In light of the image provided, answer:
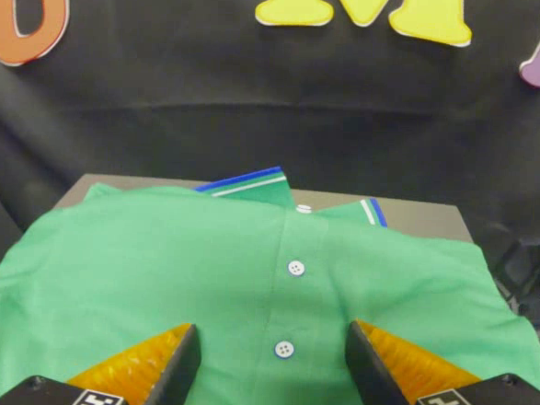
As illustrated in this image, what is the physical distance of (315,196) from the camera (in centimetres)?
23.9

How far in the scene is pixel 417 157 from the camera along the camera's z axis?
0.58 metres

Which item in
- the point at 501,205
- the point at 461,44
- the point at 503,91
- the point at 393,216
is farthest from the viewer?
the point at 501,205

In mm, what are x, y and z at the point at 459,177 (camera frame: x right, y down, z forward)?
(459, -77, 613)

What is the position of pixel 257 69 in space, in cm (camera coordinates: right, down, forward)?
(-2.3, -25.8, 45.4)

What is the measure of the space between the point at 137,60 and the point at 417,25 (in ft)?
1.58

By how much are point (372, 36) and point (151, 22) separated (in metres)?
0.37

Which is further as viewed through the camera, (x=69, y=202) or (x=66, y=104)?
(x=66, y=104)

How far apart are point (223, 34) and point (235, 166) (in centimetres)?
31.0

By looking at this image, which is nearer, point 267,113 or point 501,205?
point 267,113

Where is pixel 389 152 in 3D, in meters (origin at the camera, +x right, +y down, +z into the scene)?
(0.248, -0.122, 0.576)

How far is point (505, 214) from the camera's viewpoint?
663 millimetres

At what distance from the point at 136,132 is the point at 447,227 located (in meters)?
0.57

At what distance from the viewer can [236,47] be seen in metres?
0.42

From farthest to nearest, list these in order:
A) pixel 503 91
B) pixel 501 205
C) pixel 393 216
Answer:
1. pixel 501 205
2. pixel 503 91
3. pixel 393 216

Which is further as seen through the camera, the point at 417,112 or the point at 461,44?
the point at 417,112

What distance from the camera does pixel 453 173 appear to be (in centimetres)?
60.5

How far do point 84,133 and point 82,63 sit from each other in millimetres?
187

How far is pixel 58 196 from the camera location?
2.197 feet

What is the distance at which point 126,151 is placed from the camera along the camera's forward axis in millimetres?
585

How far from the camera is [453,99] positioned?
1.528 feet

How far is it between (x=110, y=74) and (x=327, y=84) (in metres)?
0.40

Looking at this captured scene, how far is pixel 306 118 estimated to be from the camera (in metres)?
0.53
